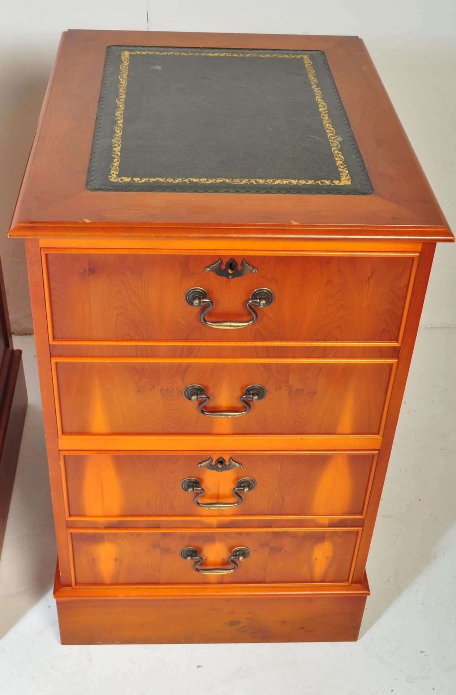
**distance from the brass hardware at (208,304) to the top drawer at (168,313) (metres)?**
approximately 0.054 metres

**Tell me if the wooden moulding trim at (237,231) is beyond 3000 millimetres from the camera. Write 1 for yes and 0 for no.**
0

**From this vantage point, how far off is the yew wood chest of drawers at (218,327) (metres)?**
approximately 1.499 metres

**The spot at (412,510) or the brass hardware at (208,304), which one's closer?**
the brass hardware at (208,304)

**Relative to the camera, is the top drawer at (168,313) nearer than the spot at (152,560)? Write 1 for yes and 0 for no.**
1

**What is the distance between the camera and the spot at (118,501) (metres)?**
approximately 1.694 metres

